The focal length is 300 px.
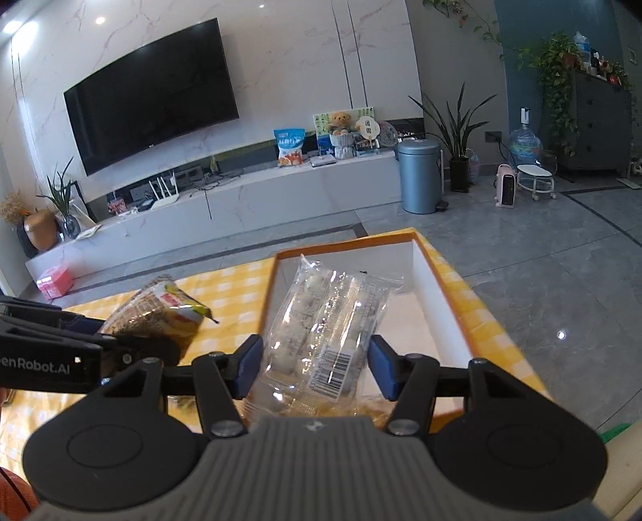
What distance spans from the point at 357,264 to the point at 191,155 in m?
1.713

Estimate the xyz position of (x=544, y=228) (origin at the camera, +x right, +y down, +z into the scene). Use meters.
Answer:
(1.207, -0.222, 1.249)

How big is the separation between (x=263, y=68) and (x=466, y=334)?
5.993 ft

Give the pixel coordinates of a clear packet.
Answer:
(325, 333)

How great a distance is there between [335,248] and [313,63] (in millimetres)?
1616

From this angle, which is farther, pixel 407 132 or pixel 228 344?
pixel 407 132

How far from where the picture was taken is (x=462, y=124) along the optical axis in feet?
5.112

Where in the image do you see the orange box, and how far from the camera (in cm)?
(454,317), 28.5 cm

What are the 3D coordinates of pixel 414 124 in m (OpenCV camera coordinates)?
(0.647, -0.963, 1.747)

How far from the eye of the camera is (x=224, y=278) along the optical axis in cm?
62.4

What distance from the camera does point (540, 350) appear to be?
72.6 centimetres

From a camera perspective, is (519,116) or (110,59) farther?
(519,116)

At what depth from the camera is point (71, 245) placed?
166.5cm

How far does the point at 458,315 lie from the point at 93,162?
87.94 inches

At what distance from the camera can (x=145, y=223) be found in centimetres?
167.0

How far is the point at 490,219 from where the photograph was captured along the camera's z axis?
1.418 meters

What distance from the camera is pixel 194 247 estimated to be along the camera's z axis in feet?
5.766

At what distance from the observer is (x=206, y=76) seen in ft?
4.589

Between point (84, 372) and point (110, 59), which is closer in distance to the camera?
point (84, 372)
